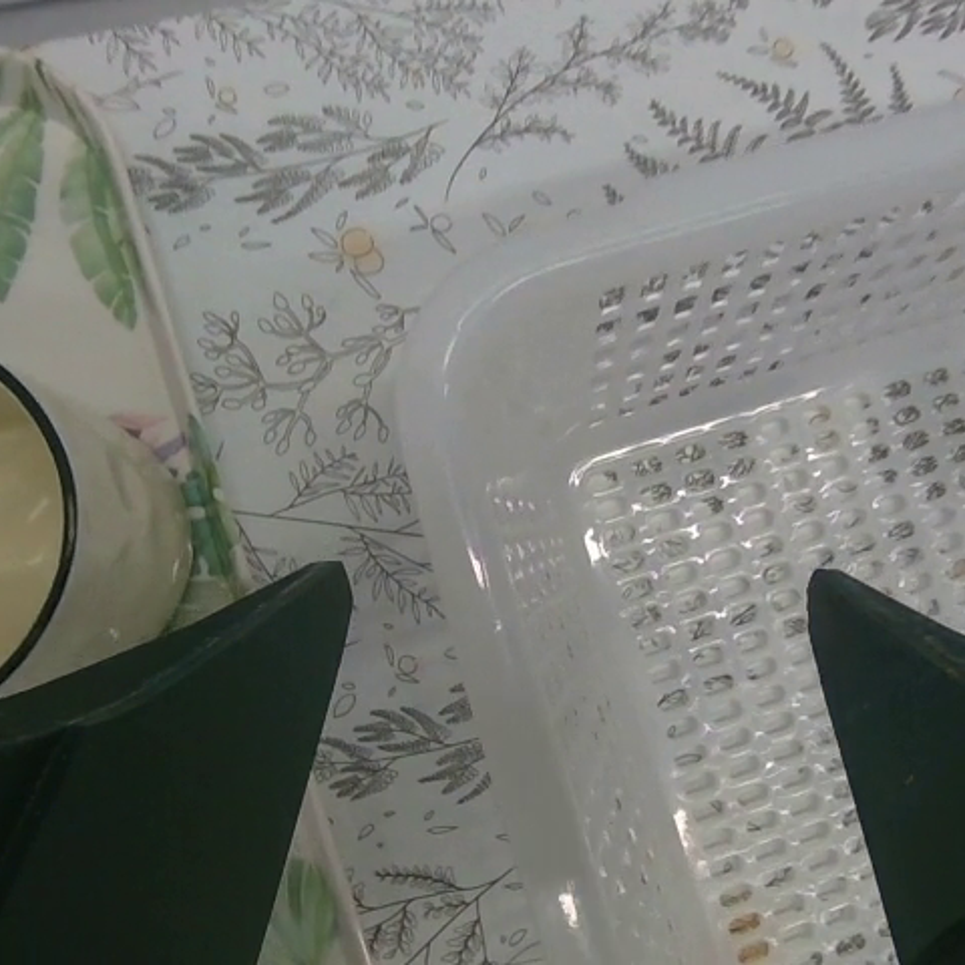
Query: Looking at this photo, what's the depth of the cream cup in millimetres? Number only.
Result: 161
Query: How much left-right adjustment before the fingers are lined up with the cream cup in millimetres? Number only. Use signs: + is left.
Result: +104
Query: The leaf-patterned tray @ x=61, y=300 is how far from the camera in millimetres? Number only.
Result: 251
Query: Please report the left/right offset of the leaf-patterned tray from the gripper. [millimetres] Number only. Count left as positive.
Result: +168
